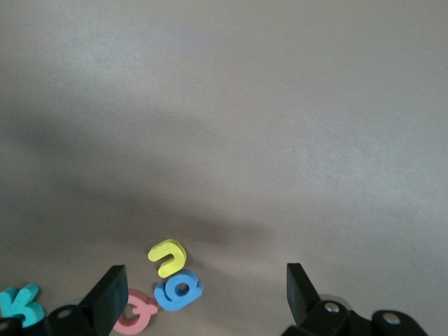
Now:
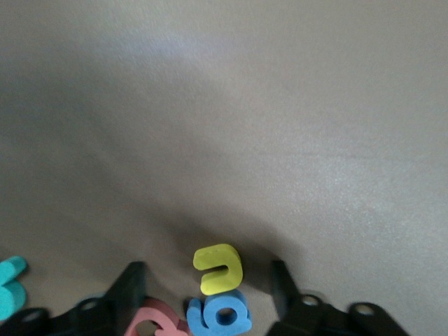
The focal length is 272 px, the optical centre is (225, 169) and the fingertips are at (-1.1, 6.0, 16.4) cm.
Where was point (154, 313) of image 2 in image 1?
[129, 298]
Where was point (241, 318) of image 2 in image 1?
[192, 289]
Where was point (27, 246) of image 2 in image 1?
[36, 274]
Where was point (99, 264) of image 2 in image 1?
[88, 275]
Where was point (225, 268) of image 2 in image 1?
[172, 255]
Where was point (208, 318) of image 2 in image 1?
[169, 294]
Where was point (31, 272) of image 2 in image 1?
[43, 293]
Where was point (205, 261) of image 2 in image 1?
[156, 254]
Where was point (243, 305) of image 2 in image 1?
[192, 279]
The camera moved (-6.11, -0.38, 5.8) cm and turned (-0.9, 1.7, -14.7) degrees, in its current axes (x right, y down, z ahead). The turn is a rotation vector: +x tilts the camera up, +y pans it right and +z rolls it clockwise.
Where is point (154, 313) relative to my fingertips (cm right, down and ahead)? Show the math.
Match in image 1: (129, 298)
Lens distortion: small
Corrected for the turn = (129, 298) rotated by (0.9, -1.7, 14.7) degrees = (91, 265)
Parallax in x = 91 - 154 = -63 px
Pixels from centre = 91 - 225 = -134 px
Depth = (focal length * move right - pixels from centre * move ahead) / parallax = (272 * (-6.11) - (-134) * 5.8) / (-63) = (-1661.92 - (-777.2)) / (-63) = -884.72 / (-63) = 14.0 cm
Right of the camera = (x - centre x) * depth / focal length = (154 - 225) * 14.0 / 272 = -3.7 cm
Down from the camera = (y - centre y) * depth / focal length = (313 - 169) * 14.0 / 272 = 7.4 cm
Offset = (right, down, depth) - fingertips = (-3.7, 7.4, 14.0) - (-1.1, 6.0, 16.4) = (-2.6, 1.4, -2.4) cm
Would the fingertips close on that exact spot? maybe
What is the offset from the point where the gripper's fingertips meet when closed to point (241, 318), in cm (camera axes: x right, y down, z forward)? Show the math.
Match in image 1: (192, 289)
Lens distortion: small
Corrected for the turn = (192, 289) rotated by (0.9, -1.7, 14.7) degrees = (155, 271)
Parallax in x = 155 - 241 = -86 px
Pixels from centre = 155 - 225 = -70 px
Depth = (focal length * move right - pixels from centre * move ahead) / parallax = (272 * (-6.11) - (-70) * 5.8) / (-86) = (-1661.92 - (-406)) / (-86) = -1255.92 / (-86) = 14.6 cm
Right of the camera ≈ 0.8 cm
Down from the camera ≈ 8.2 cm
Offset = (right, down, depth) - fingertips = (0.8, 8.2, 14.6) - (-1.1, 6.0, 16.4) = (1.9, 2.2, -1.8) cm
Would the fingertips close on that exact spot? no
